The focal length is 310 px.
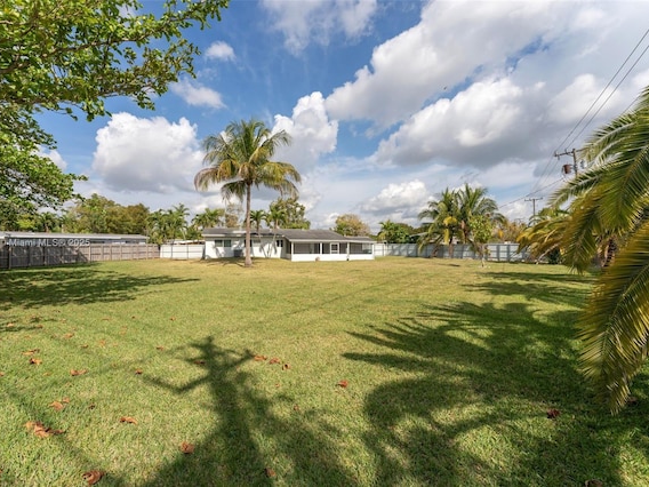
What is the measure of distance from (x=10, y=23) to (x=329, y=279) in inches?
470

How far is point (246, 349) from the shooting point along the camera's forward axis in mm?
4512

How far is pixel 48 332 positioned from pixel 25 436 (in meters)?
3.56

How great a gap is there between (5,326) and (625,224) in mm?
8974

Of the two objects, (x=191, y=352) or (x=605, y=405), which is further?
(x=191, y=352)

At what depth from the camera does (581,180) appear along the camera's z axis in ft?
21.6

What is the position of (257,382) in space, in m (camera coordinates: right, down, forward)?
(-0.77, 1.58, 3.45)

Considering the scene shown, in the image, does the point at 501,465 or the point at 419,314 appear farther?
the point at 419,314

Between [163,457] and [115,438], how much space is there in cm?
52

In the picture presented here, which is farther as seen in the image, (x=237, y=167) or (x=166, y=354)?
(x=237, y=167)

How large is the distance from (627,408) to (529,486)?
1.79m

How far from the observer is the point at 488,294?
9.75m

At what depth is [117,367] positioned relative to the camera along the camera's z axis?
12.2ft

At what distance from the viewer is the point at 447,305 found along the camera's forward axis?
26.3 feet

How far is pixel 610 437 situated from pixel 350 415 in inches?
82.4

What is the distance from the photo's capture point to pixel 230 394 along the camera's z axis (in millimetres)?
3146

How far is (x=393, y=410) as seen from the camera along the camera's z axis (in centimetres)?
294

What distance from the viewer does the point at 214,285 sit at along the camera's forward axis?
1120 centimetres

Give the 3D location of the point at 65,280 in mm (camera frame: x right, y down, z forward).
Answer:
(-10178, 1458, 11499)

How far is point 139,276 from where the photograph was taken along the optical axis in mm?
13710

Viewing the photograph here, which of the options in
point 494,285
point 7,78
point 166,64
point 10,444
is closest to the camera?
point 10,444

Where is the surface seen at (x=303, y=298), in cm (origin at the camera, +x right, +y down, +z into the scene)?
(-63, 158, 871)

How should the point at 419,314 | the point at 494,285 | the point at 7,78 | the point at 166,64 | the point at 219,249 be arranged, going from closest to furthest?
the point at 7,78 → the point at 166,64 → the point at 419,314 → the point at 494,285 → the point at 219,249
